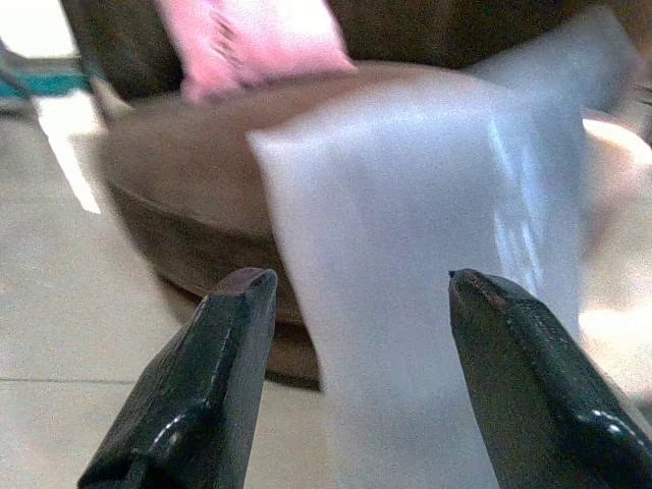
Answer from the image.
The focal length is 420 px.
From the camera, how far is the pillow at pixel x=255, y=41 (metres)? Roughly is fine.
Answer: 0.54 metres
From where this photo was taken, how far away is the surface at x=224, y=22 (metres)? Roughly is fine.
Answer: 0.52 metres
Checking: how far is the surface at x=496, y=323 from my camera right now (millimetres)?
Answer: 77 millimetres
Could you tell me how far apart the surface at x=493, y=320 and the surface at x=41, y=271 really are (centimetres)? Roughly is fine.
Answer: 101 centimetres
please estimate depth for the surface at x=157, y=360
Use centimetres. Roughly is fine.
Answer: 7 centimetres
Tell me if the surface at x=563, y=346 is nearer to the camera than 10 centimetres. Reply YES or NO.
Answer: YES
